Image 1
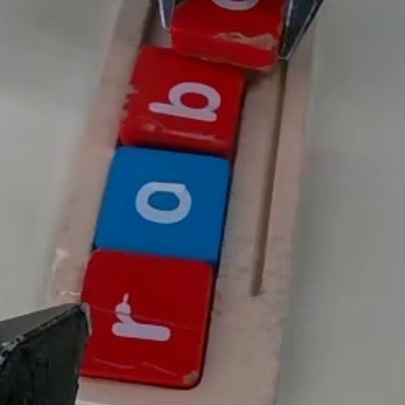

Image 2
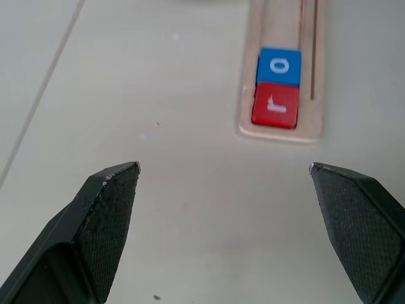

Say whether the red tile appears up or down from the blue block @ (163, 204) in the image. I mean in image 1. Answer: up
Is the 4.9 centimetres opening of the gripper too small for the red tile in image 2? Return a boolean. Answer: False
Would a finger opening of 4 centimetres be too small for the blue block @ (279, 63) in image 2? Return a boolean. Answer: False
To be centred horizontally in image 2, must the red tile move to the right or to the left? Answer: left
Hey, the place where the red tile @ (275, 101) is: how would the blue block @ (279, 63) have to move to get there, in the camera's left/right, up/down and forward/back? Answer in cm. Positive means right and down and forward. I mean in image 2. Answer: -0.5, 2.9, -0.8
